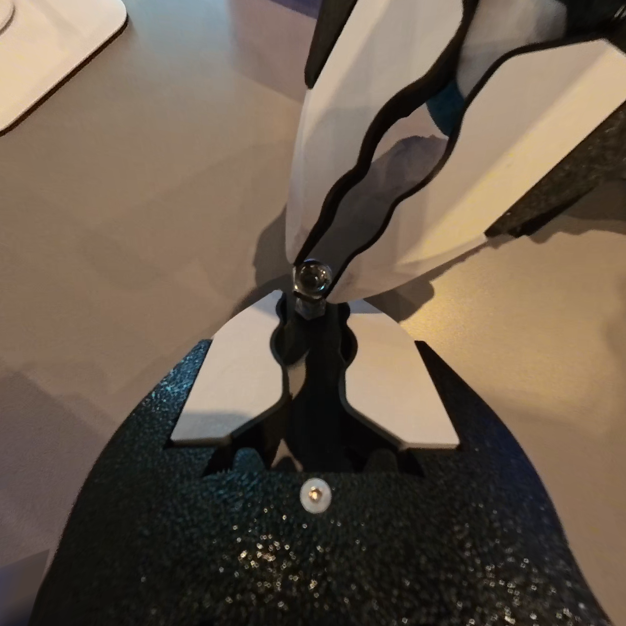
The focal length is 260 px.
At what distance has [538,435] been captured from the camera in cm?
13.2

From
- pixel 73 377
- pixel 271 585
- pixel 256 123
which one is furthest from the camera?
pixel 256 123

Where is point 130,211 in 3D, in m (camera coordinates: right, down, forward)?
(-0.117, -0.065, 0.168)

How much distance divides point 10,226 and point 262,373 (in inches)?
8.17

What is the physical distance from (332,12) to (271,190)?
4.21 inches

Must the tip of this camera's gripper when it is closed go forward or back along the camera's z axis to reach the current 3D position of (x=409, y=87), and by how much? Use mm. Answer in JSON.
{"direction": "back", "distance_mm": 72}

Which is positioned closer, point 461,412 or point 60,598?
point 60,598

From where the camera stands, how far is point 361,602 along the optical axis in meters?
0.04

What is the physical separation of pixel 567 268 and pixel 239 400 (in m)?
0.20

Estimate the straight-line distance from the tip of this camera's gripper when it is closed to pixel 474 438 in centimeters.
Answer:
9.7

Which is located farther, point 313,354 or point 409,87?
point 313,354

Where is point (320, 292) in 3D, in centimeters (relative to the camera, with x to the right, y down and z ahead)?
(0.3, -0.8, 10.9)

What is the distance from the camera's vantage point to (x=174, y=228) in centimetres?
16.5

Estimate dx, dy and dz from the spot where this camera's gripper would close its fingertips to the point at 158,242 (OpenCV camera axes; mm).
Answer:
(-95, -34, 18)

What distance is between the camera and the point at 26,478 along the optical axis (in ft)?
0.42

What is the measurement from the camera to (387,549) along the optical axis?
43 millimetres

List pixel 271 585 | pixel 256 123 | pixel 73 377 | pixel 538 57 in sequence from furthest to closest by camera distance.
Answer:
pixel 256 123
pixel 73 377
pixel 538 57
pixel 271 585

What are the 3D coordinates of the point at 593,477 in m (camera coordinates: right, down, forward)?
(0.136, 0.080, 0.127)

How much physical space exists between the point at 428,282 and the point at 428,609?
0.466ft

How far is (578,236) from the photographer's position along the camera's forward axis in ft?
0.53

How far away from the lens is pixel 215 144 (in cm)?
18.3

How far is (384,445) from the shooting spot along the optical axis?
0.214 feet

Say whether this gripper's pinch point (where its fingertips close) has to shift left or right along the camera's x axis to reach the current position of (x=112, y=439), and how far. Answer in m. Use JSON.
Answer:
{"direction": "left", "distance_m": 0.048}

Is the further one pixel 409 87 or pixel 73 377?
pixel 73 377

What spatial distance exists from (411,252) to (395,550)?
2.81 inches

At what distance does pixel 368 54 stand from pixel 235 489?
4.33 inches

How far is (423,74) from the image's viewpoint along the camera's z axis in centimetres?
6.9
